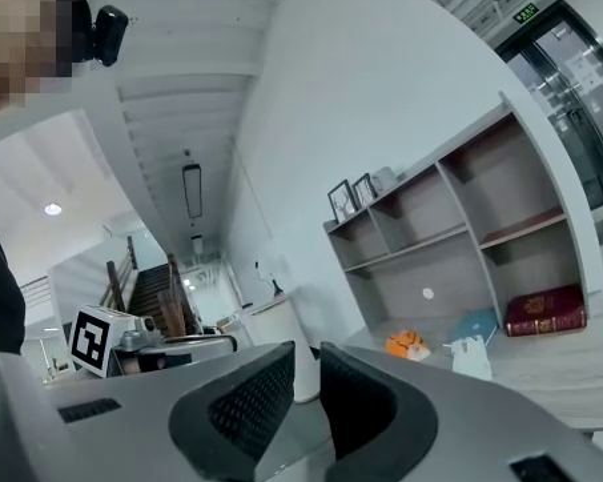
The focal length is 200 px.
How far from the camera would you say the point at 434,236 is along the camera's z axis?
0.636 metres

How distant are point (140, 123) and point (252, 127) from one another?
1052 mm

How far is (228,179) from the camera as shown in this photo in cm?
280.7

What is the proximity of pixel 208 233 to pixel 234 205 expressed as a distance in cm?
187.5

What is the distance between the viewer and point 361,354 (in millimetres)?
87

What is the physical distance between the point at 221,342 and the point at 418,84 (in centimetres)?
89.9

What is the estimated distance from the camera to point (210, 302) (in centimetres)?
434.4

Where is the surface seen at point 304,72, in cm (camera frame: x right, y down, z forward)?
(1.1, -97.9, 97.8)

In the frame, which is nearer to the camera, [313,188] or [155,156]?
[313,188]

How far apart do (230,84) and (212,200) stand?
200.0cm

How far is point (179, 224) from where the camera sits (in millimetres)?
3382

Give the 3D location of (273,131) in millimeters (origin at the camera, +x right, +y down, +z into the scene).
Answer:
(-215, -841, 1430)

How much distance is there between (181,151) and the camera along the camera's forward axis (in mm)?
1990

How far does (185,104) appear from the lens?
4.896 ft

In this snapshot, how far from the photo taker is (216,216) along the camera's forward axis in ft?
12.265

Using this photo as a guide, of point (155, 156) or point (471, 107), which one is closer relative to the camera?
point (471, 107)

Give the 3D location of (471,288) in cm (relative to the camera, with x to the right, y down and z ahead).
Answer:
(61.5, 16.7, 58.3)

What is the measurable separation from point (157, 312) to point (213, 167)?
3.387 metres

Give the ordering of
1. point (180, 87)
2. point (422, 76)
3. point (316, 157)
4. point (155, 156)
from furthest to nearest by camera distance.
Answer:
1. point (155, 156)
2. point (180, 87)
3. point (316, 157)
4. point (422, 76)

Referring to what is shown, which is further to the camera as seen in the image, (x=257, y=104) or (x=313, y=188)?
(x=257, y=104)

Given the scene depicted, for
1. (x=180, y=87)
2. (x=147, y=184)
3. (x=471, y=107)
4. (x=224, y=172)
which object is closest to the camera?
(x=471, y=107)

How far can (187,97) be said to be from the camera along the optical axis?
143.7 centimetres

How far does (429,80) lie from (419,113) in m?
0.123
